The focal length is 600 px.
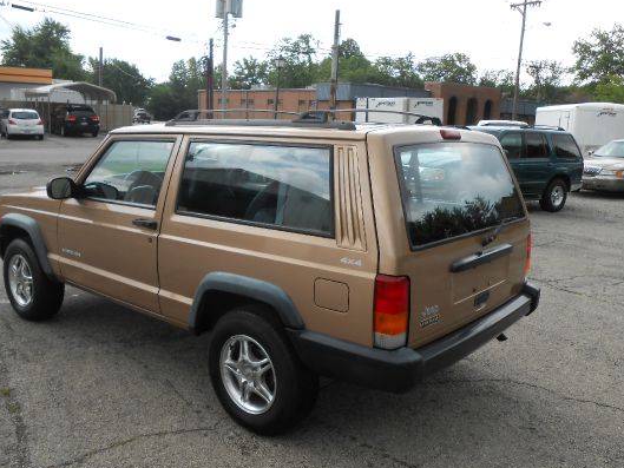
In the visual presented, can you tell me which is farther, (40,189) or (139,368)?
(40,189)

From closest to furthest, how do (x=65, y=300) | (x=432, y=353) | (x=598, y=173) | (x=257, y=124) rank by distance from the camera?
(x=432, y=353), (x=257, y=124), (x=65, y=300), (x=598, y=173)

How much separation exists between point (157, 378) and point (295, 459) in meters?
1.35

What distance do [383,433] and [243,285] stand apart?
1202 millimetres

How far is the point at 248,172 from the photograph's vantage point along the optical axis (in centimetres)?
353

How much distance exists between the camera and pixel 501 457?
328 cm

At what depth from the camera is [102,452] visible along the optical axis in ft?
10.6

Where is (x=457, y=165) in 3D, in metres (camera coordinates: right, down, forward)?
(0.88, -0.42, 3.66)

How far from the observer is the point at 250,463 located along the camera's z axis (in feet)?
10.4

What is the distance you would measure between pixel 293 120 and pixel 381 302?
1.34m

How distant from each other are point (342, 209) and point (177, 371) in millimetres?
1968

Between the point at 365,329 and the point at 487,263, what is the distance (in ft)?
3.50

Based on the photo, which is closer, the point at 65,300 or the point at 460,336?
the point at 460,336

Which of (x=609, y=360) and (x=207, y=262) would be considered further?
(x=609, y=360)

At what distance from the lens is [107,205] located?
4310 mm

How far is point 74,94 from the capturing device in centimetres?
4031

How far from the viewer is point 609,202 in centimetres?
1490

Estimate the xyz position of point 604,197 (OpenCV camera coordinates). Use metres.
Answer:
(7.70, -0.96, 15.87)

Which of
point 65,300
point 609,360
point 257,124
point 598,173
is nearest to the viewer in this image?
point 257,124

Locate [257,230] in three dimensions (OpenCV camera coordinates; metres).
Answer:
(-0.30, -0.02, 3.34)

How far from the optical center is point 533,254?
8.53 metres

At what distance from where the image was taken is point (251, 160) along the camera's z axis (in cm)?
352

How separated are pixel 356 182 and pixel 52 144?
29.8 metres
